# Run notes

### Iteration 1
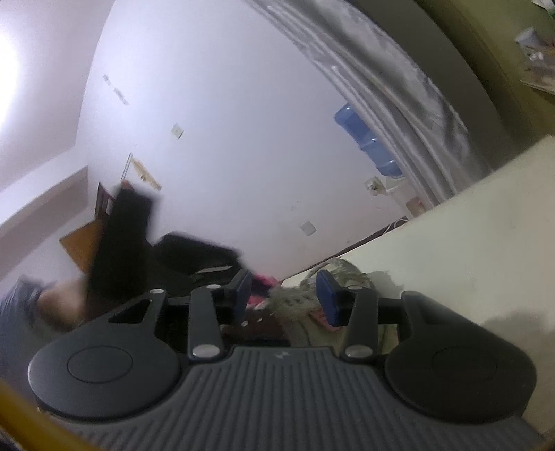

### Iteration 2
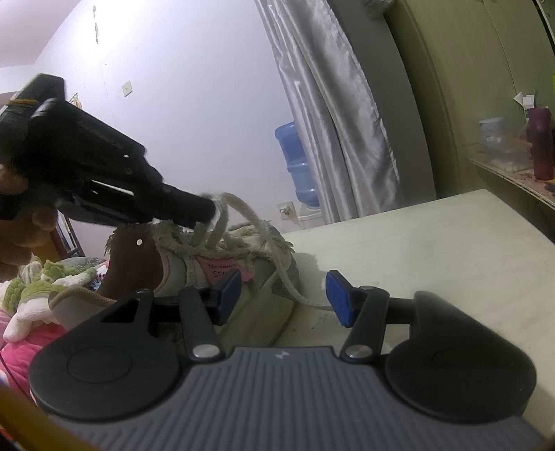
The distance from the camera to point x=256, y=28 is 1.06 m.
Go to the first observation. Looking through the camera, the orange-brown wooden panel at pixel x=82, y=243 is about 2.68 m away.
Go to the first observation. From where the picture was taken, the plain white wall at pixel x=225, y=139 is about 1.56 m away.
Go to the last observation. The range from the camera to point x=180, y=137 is 1.39 m.
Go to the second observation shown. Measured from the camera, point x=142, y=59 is 1.26 m away.
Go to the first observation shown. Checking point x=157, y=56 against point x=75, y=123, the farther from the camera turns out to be point x=75, y=123.
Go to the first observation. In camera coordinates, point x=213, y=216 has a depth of 1.98 m.
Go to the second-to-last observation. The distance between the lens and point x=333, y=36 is 0.56 m.
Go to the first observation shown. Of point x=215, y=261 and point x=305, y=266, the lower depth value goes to point x=215, y=261.
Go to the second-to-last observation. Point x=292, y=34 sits 0.83 m from the camera.
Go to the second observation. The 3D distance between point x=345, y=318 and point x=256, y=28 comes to 1.40 m.
